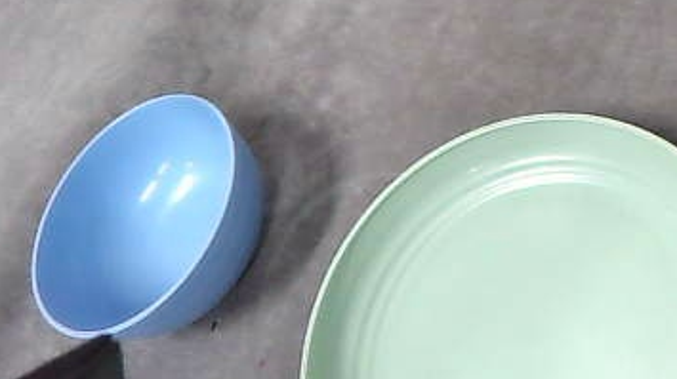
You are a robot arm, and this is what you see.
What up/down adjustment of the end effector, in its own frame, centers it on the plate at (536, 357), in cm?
You'd move 13.3 cm down.

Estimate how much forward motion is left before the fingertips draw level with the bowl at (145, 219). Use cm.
About 35.2 cm, forward only.

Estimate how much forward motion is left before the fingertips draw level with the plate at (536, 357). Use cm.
About 19.4 cm, forward only.

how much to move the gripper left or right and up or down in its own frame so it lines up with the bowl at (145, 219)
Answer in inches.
Move 6.7 in to the left and 5.8 in down.

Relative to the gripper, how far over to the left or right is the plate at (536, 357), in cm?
About 4.1 cm to the right.

